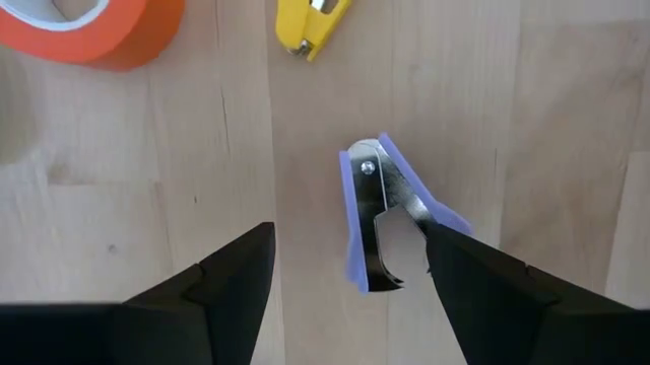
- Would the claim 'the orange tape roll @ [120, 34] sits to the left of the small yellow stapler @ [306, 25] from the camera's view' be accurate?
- yes
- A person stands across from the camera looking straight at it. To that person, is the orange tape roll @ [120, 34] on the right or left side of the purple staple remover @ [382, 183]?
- right
